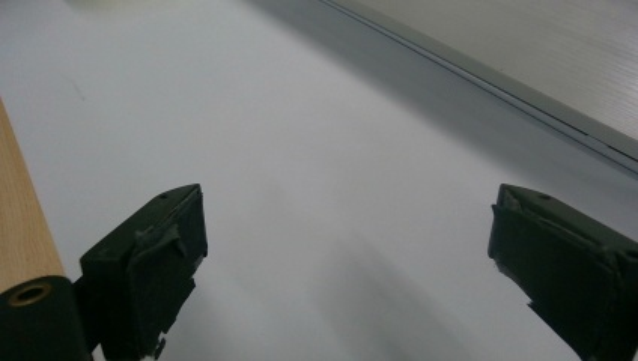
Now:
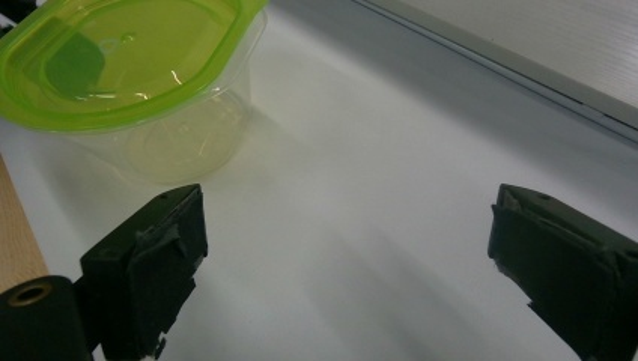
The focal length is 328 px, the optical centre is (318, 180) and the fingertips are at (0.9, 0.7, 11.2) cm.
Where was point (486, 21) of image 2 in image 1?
[495, 51]
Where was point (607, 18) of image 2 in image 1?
[609, 54]
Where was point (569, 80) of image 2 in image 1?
[574, 112]
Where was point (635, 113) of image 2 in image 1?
[636, 146]
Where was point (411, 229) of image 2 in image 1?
[409, 236]
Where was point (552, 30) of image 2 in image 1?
[559, 63]
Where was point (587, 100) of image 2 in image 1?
[592, 131]
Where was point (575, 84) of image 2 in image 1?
[580, 116]
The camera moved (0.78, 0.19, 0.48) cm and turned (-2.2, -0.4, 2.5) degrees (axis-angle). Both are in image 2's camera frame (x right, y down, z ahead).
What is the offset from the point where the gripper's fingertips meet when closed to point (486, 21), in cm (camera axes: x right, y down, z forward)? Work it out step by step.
In image 1: (495, 51)
Lens distortion: small, but the point shifts too little to triangulate reliably
Depth ≈ 19.1 cm
Right of the camera = (x - centre x) · depth / focal length = (486 - 318) · 19.1 / 328 = 9.8 cm
Down from the camera = (y - centre y) · depth / focal length = (21 - 180) · 19.1 / 328 = -9.3 cm
Offset = (right, down, depth) - fingertips = (9.8, -9.3, 19.1) - (0.9, 0.7, 11.2) = (8.9, -10.0, 7.9) cm
Between the fingers? no
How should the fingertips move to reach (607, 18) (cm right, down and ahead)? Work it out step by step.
In image 1: (609, 54)
Lens distortion: small
Without the rotation = (609, 54) rotated by (2.2, 0.4, -2.5) degrees = (612, 25)
Disparity in y = 25 - 18 = 7 px, too small to triangulate
Depth ≈ 18.4 cm
Right of the camera = (x - centre x) · depth / focal length = (607 - 318) · 18.4 / 328 = 16.2 cm
Down from the camera = (y - centre y) · depth / focal length = (18 - 180) · 18.4 / 328 = -9.1 cm
Offset = (right, down, depth) - fingertips = (16.2, -9.1, 18.4) - (0.9, 0.7, 11.2) = (15.3, -9.8, 7.2) cm
Between the fingers? no
